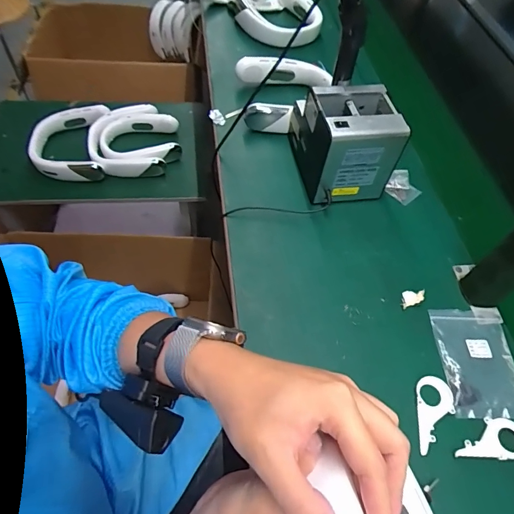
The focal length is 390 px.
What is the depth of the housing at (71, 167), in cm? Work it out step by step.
Edge pixels: (32, 163), (109, 109)
Real size: about 25.1 cm
Size in the image = sqrt((109 - 32)^2 + (163 - 109)^2) = 94 px
Distance = focal length * real size / size in the image = 390 * 25.1 / 94 = 104.1 cm
